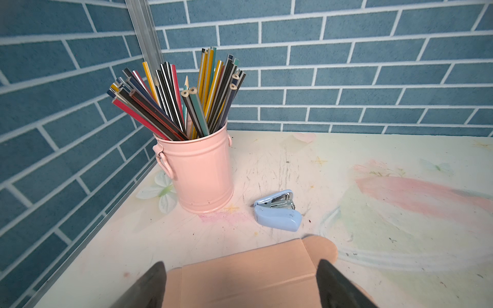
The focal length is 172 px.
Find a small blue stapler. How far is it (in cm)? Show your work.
Location: (277, 213)
Endpoints: (257, 222), (294, 209)
Span in the image = √((294 - 257)² + (222 - 209)²) = 39 px
Real span ≈ 5.3 cm
Depth = focal length · real span / span in the image = 172 · 5.3 / 39 = 23.4 cm
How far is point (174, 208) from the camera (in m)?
0.27
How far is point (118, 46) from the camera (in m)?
0.34
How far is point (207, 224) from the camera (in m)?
0.25
